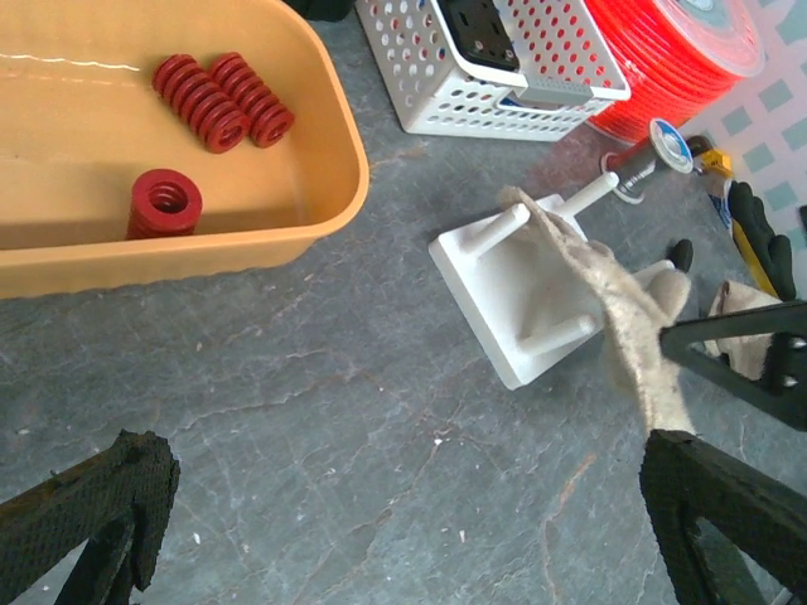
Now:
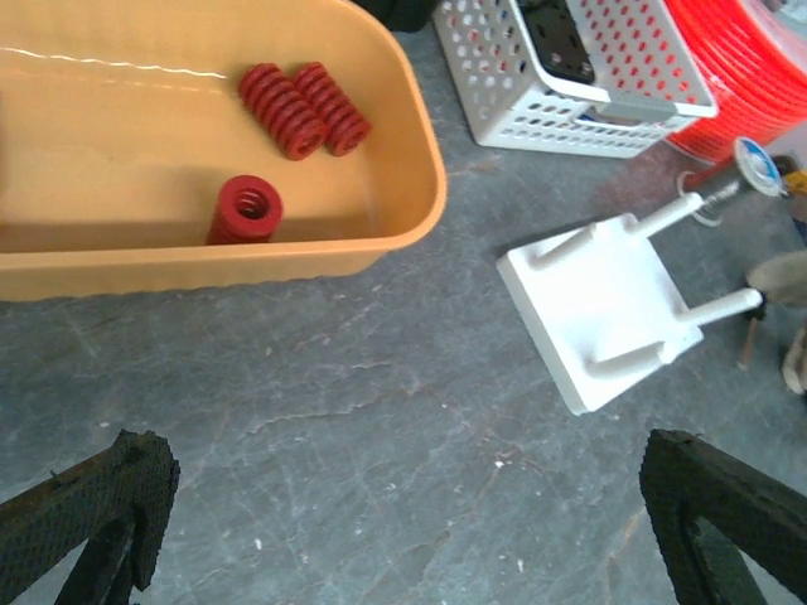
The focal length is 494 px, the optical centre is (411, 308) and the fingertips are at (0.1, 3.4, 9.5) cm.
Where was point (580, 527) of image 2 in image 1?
[519, 495]
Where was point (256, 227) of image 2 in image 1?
[175, 221]
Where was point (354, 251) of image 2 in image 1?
[282, 240]
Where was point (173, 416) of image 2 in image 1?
[100, 418]
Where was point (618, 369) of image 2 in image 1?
[549, 343]
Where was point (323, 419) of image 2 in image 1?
[259, 409]
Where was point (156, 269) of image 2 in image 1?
[72, 268]
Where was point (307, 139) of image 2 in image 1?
[228, 131]
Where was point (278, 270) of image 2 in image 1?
[204, 263]
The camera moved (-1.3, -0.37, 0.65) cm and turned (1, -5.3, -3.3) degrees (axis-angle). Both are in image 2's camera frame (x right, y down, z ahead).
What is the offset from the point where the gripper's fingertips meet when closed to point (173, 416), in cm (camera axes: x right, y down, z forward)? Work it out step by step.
Match in image 1: (100, 418)
Lens distortion: small, but the parallax is too slight for a reliable depth
Estimated depth ~ 22.8 cm
Right of the camera ~ -11.1 cm
Down from the camera ~ 5.1 cm
Offset = (right, down, depth) - fingertips = (-11.1, 5.1, 22.8) - (0.1, 3.4, 9.5) = (-11.2, 1.7, 13.3) cm
If I closed now, would that point be between the fingertips? no
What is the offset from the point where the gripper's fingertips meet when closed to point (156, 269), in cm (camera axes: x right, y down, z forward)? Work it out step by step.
Match in image 1: (72, 268)
Lens distortion: small, but the parallax is too slight for a reliable depth
Estimated depth ~ 19.8 cm
Right of the camera = (x - centre x) * depth / focal length = (156 - 411) * 19.8 / 494 = -10.2 cm
Down from the camera = (y - centre y) * depth / focal length = (269 - 308) * 19.8 / 494 = -1.6 cm
Offset = (right, down, depth) - fingertips = (-10.2, -1.6, 19.8) - (0.1, 3.4, 9.5) = (-10.3, -5.0, 10.3) cm
If I closed now, would that point be between the fingertips? no
